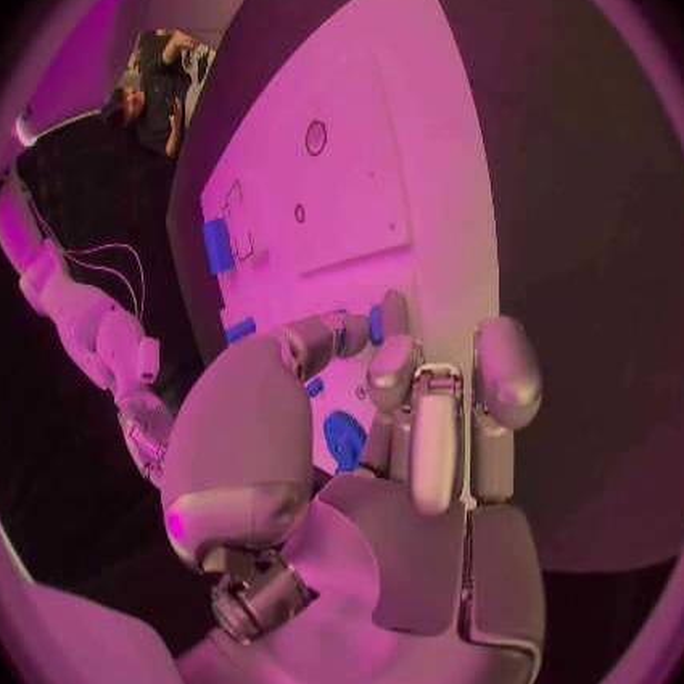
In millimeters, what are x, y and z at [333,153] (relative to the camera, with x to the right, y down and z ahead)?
(-6, -109, 137)

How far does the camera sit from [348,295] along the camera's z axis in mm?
171

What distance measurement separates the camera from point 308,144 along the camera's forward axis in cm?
14.7

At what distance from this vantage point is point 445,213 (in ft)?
0.373

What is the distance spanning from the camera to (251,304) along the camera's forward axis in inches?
10.95

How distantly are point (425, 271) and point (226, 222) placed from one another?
0.835ft

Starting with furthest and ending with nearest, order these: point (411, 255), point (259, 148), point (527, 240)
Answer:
point (259, 148) → point (411, 255) → point (527, 240)

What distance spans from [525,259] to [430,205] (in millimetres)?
62

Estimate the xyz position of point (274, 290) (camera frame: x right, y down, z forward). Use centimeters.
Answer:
(-7.5, -4.6, 23.4)

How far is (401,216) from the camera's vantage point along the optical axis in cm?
12.4

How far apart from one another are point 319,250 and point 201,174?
316mm

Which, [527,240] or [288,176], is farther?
[288,176]

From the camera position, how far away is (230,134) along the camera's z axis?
218mm

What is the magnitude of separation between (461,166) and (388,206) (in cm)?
4.9

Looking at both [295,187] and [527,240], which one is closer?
[527,240]

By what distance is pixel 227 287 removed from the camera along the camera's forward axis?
317mm

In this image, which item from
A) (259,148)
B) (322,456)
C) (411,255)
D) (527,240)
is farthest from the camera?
(322,456)

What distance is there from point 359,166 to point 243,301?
22.6 cm

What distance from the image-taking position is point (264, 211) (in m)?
0.205

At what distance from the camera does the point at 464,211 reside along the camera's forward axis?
10.7cm

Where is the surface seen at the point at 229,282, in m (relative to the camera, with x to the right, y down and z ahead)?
(-0.175, -0.075, 0.310)

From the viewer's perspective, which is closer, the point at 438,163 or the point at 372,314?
the point at 438,163
